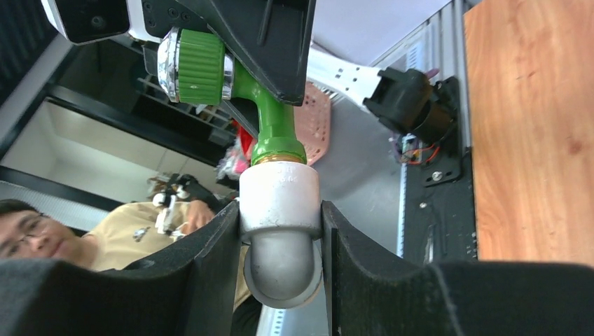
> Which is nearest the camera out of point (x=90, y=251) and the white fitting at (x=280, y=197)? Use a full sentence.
Between point (x=90, y=251) and the white fitting at (x=280, y=197), the one that comes first in depth is the white fitting at (x=280, y=197).
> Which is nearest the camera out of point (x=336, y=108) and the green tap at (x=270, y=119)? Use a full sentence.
Between point (x=336, y=108) and the green tap at (x=270, y=119), the one that comes first in depth is the green tap at (x=270, y=119).
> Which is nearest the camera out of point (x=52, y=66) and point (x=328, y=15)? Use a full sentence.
Between point (x=52, y=66) and point (x=328, y=15), the one that comes first in depth is point (x=328, y=15).
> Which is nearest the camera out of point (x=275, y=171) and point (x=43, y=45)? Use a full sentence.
Between point (x=275, y=171) and point (x=43, y=45), the one that comes first in depth is point (x=275, y=171).
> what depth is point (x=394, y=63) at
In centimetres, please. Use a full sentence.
The range from the camera to point (x=394, y=63) is 71.9 cm.
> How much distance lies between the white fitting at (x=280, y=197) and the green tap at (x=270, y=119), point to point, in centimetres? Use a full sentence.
The straight-line distance between the white fitting at (x=280, y=197) and the green tap at (x=270, y=119) is 4.5 cm.
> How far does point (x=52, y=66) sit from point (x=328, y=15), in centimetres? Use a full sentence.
The Euclidean distance from point (x=328, y=15) to point (x=52, y=66) measures 375.2 cm.
